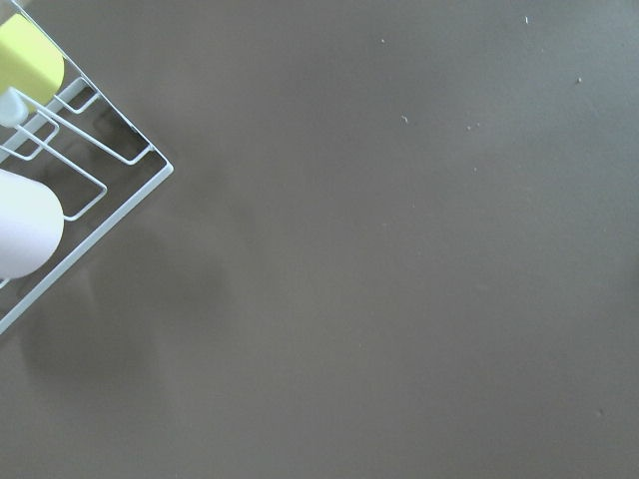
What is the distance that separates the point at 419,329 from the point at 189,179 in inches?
9.85

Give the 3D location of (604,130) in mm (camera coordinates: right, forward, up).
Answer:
(269, 437, 106)

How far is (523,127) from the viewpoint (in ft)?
1.442

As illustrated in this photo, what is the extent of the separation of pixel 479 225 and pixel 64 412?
1.294 feet

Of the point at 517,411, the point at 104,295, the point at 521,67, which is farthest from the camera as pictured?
the point at 521,67

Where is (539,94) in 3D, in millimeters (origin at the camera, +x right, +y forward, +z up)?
(211, 447, 143)

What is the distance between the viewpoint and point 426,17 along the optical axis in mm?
467

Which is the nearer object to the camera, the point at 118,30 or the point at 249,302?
the point at 249,302

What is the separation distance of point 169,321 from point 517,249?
314 millimetres

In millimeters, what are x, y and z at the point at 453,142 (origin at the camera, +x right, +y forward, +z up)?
(126, 437, 94)

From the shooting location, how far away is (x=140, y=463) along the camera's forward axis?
1.249ft

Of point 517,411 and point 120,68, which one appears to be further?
point 120,68

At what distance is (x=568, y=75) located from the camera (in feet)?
1.478

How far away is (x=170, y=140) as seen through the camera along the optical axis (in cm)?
44.3

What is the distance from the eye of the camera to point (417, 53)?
0.459 metres

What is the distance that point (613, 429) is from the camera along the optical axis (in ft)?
1.246

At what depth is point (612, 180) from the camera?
0.426 m

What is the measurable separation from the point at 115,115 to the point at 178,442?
30.7 centimetres

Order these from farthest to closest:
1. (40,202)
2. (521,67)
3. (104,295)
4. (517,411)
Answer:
(521,67) > (104,295) > (517,411) > (40,202)

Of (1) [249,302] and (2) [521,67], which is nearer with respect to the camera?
(1) [249,302]

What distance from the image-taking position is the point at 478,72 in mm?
453

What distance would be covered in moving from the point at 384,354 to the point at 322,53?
0.969 ft

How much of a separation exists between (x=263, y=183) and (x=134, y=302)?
157 mm
